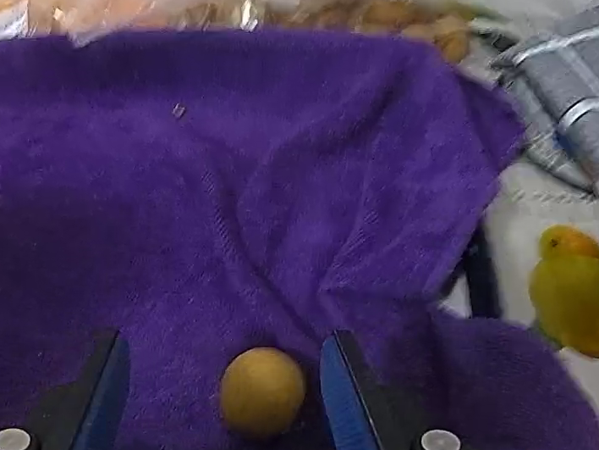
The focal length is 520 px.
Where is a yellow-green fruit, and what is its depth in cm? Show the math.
Location: (263, 381)
Edges: (223, 378), (300, 407)
Size in the image = √((300 - 223)² + (407 - 378)²) = 82 px
Real size ≈ 2.3 cm
Distance from the camera = focal length · real size / size in the image = 520 · 2.3 / 82 = 14.6 cm
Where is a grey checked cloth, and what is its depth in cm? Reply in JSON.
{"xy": [587, 71], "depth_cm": 19.9}
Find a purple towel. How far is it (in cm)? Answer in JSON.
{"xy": [206, 194], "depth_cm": 20.5}
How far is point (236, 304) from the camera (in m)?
0.173
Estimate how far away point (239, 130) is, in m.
0.231
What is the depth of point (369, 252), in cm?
17.5
